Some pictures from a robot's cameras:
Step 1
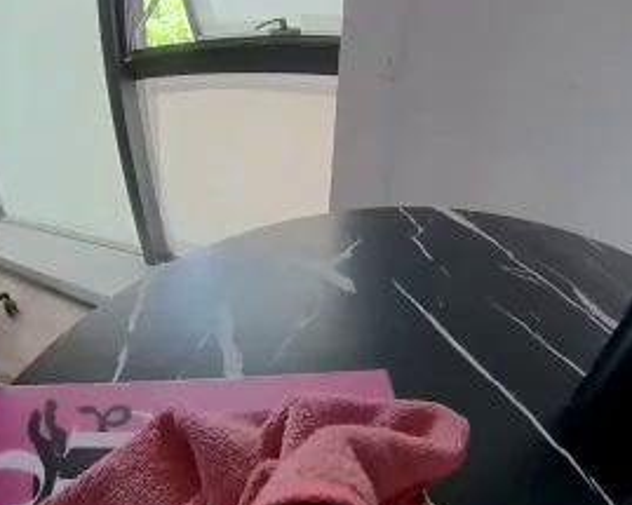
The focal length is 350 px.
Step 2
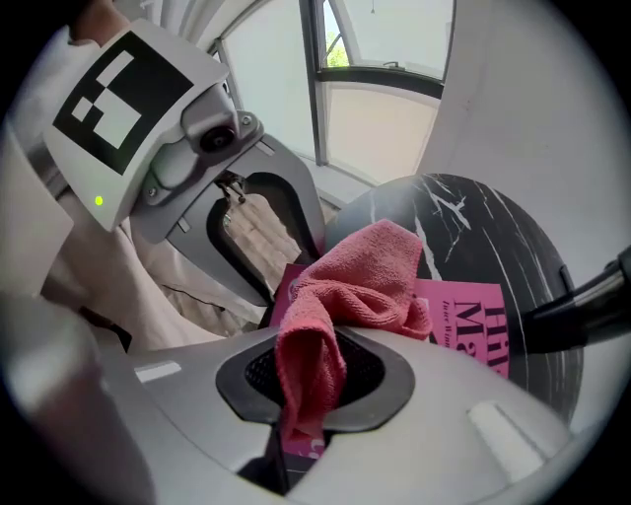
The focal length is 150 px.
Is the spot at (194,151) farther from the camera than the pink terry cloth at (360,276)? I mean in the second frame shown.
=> Nope.
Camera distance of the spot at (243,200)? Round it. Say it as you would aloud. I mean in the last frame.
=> One hundred forty-nine centimetres.
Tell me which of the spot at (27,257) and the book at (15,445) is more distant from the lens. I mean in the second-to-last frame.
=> The spot at (27,257).
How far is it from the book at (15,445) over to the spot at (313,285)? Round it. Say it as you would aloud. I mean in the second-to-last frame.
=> Twenty-two centimetres.
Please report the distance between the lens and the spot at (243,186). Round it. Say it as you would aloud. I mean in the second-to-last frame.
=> One hundred thirty-three centimetres.
